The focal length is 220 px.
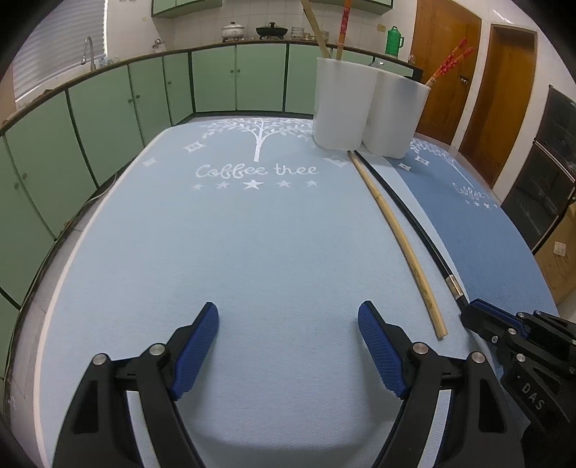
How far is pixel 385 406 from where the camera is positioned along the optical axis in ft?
0.290

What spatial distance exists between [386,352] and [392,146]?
281mm

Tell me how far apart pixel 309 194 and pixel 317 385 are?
0.514 ft

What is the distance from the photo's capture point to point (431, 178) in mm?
253

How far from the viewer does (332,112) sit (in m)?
0.231

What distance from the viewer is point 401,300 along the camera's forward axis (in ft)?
0.438

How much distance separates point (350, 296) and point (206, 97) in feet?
7.634

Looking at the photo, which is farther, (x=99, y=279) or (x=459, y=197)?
(x=459, y=197)

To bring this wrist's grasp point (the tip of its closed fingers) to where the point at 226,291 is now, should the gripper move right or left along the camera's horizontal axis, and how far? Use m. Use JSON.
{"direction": "left", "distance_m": 0.038}

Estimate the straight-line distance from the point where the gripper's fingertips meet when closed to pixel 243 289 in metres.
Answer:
0.028

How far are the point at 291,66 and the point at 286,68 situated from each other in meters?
0.047

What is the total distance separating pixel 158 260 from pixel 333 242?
0.131m

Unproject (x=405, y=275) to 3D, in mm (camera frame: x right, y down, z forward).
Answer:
(88, 23, 147)

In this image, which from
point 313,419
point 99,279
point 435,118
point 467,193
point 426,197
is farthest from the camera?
point 435,118

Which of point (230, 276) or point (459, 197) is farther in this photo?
point (459, 197)

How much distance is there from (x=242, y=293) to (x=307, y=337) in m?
0.048

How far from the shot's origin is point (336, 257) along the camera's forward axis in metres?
0.154

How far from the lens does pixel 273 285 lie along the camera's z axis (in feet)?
0.449

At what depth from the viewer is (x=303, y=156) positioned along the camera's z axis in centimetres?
24.8

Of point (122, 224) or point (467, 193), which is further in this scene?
point (467, 193)

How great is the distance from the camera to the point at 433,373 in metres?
0.055

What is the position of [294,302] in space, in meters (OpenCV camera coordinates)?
(0.004, 0.035, 0.130)

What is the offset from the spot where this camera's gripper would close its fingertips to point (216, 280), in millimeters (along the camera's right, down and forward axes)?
(-46, -12, 5)

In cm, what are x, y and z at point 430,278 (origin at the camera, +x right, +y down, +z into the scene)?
(11.1, 2.6, 14.6)

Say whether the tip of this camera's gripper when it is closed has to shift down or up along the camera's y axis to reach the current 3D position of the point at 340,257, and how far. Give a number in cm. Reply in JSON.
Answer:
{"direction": "up", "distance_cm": 2.6}

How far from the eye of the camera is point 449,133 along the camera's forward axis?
1.992 metres

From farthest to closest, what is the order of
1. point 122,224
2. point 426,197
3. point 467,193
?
point 467,193 > point 426,197 > point 122,224
